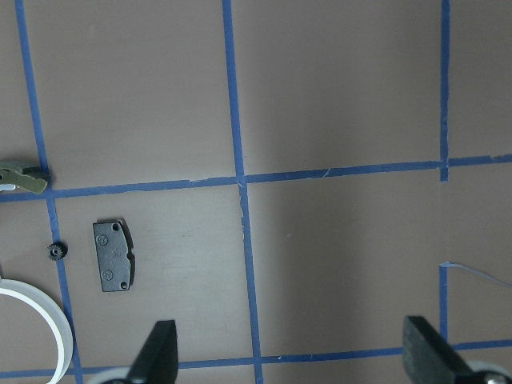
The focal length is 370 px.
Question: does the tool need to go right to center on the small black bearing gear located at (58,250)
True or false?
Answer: False.

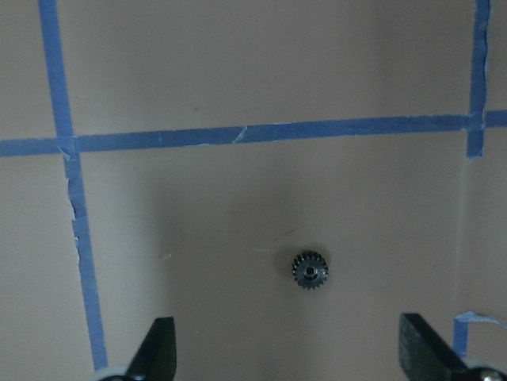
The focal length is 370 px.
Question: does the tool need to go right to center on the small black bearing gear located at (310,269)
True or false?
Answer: True.

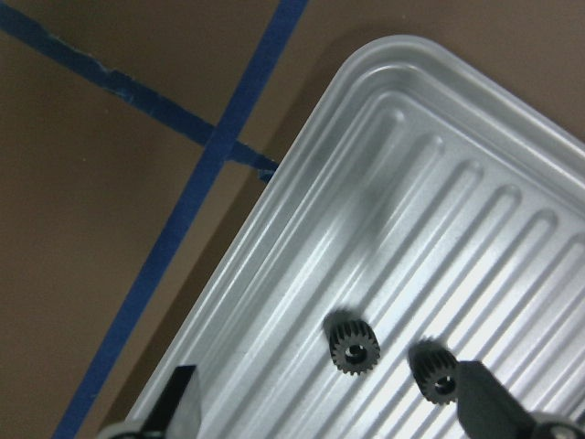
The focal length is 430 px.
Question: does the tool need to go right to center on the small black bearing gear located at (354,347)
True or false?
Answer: True.

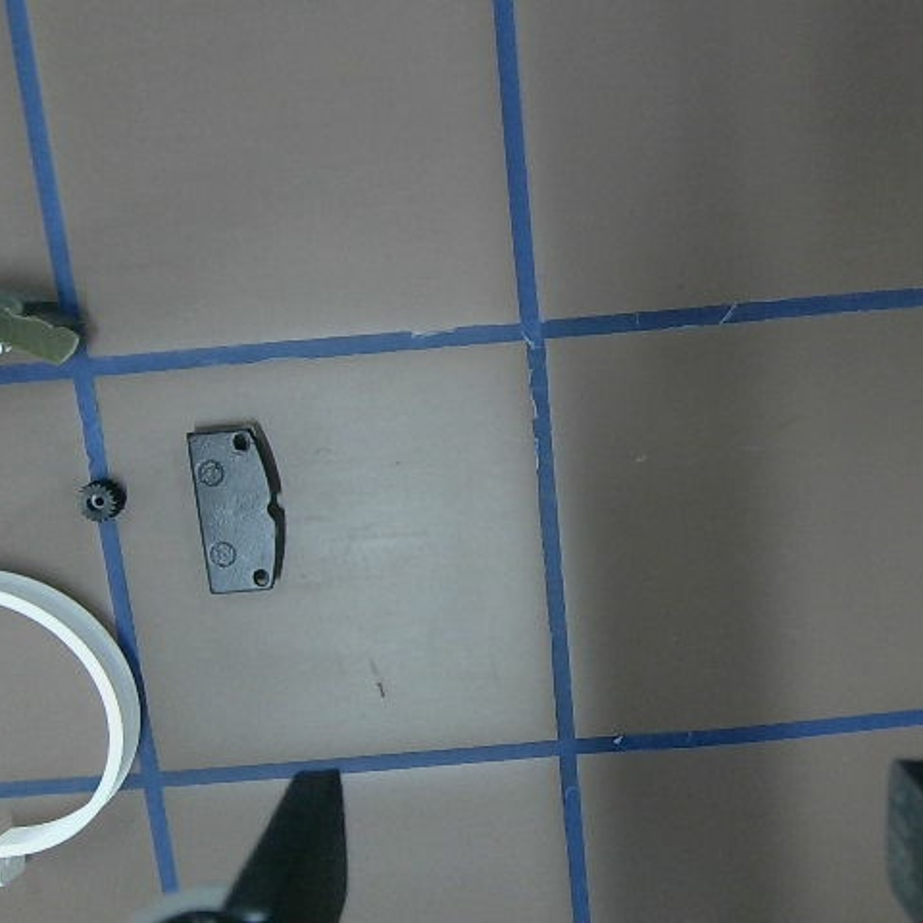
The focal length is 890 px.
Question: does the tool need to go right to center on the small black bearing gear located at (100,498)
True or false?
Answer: False.

